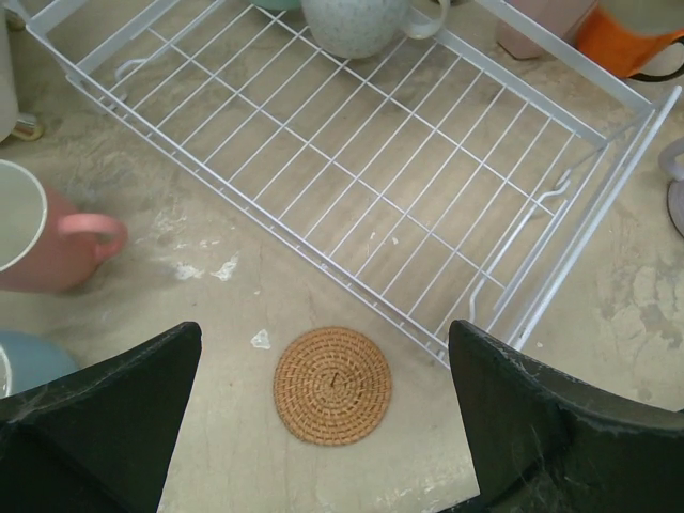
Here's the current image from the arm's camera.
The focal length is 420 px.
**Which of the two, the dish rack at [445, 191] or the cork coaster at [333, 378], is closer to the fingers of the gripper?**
the cork coaster

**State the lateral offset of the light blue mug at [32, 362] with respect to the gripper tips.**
left 0.196 m

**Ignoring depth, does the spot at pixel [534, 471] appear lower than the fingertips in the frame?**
yes

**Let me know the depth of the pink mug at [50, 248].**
0.276 m

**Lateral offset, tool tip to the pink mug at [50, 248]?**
left 0.190 m

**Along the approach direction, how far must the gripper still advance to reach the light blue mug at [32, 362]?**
0.051 m

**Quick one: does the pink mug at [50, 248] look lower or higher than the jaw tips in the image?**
higher

